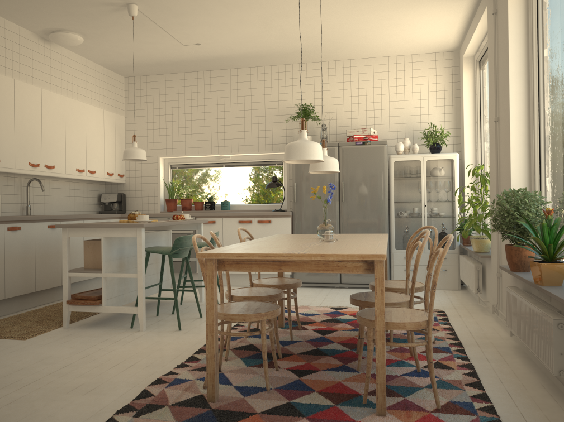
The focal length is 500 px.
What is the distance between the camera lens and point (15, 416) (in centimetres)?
234

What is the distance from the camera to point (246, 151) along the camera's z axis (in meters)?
6.73

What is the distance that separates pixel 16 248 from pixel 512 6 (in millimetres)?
4730

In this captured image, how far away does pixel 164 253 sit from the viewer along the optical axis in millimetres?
4050

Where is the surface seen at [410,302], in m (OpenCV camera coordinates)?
(0.75, 0.54, 2.89)

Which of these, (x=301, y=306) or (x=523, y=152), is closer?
(x=523, y=152)

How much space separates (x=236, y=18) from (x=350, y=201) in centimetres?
242

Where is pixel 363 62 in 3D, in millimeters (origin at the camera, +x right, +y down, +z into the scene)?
(1045, -1914, 6380)

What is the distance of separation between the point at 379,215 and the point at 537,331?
3237 millimetres

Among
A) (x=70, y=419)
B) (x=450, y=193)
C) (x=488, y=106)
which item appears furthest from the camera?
(x=450, y=193)

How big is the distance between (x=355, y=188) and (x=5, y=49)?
157 inches

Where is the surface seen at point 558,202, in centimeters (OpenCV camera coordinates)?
(174, -5, 312)

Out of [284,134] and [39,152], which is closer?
[39,152]

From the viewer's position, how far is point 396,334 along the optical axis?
3.73 metres

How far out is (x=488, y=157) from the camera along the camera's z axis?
5.35 m

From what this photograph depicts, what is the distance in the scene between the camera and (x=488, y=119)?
532cm

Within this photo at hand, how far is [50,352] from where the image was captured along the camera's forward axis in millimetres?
3409

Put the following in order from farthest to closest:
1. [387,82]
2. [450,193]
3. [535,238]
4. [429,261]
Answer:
[387,82]
[450,193]
[429,261]
[535,238]

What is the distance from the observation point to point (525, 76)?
142 inches

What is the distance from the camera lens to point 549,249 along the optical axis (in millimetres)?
2667

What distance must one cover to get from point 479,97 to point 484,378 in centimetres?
392

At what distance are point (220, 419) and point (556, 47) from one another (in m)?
2.95

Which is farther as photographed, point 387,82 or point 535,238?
point 387,82
